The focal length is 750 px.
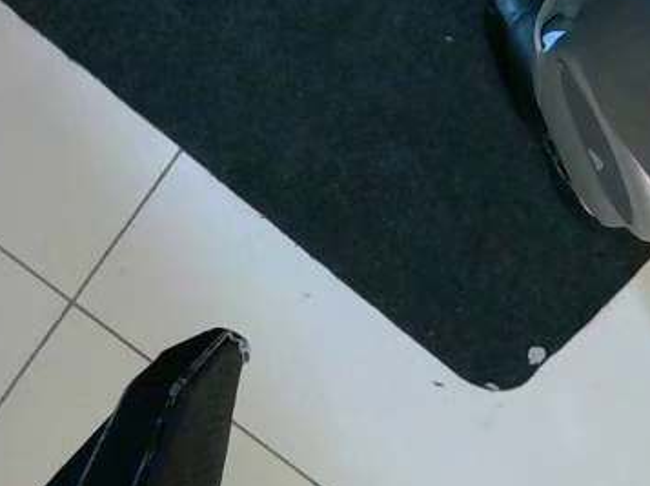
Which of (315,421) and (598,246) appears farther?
(315,421)

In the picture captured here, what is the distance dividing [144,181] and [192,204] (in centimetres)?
4.6

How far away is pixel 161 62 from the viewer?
0.63 meters

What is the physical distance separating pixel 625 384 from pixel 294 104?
1.318 feet

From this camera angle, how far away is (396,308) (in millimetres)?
668

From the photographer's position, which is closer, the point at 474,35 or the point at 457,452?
the point at 474,35

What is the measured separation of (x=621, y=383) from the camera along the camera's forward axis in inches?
26.04

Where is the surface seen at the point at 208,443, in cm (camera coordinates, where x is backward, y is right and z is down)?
(-9.4, -1.5, 2.5)

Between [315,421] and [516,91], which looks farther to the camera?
[315,421]

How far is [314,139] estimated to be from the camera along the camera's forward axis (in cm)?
63.2

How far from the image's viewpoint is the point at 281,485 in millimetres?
752

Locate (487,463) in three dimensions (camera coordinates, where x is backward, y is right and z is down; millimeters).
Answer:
(-710, 162, 220)

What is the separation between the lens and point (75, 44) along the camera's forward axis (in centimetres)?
64.2

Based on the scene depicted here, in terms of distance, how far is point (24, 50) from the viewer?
649 mm

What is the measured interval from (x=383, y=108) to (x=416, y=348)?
225 millimetres

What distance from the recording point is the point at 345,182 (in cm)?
63.9

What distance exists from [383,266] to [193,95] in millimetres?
220

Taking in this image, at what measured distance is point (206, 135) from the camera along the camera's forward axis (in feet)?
2.12

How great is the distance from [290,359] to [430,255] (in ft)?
0.56

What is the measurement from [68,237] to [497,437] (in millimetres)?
448

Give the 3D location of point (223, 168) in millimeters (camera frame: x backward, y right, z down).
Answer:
(-653, -87, -66)
